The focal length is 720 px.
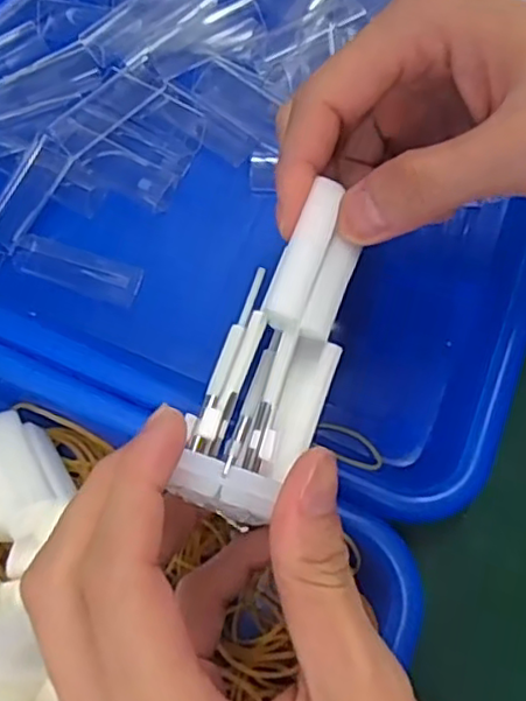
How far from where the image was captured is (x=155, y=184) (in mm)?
314

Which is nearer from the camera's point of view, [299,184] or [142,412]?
[299,184]

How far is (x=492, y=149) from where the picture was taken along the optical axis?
7.41 inches

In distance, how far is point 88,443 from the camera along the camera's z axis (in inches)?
11.44

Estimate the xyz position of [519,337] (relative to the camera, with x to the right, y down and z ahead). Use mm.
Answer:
(99, -7, 281)

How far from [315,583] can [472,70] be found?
0.480ft

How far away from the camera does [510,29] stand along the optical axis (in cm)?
19.4

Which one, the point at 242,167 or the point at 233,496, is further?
the point at 242,167

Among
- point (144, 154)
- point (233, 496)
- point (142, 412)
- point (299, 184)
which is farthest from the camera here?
point (144, 154)

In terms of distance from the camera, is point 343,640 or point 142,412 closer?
point 343,640

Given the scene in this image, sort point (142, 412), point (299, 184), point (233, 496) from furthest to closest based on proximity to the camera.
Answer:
point (142, 412)
point (299, 184)
point (233, 496)

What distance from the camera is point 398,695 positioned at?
0.625 ft

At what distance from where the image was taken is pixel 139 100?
0.315 metres

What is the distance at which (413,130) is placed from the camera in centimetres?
23.9

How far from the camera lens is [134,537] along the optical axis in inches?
6.73

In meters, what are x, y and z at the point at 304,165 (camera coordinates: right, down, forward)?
(0.012, -0.056, 0.208)

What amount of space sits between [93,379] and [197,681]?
0.454 ft

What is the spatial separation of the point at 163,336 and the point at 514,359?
0.463 feet

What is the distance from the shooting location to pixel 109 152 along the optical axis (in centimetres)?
31.1

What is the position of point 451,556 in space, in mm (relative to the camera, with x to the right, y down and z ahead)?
(73, 77, 295)

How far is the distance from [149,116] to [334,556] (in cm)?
21.1

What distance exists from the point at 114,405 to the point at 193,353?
4.2 centimetres

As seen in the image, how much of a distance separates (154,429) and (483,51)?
0.453 ft
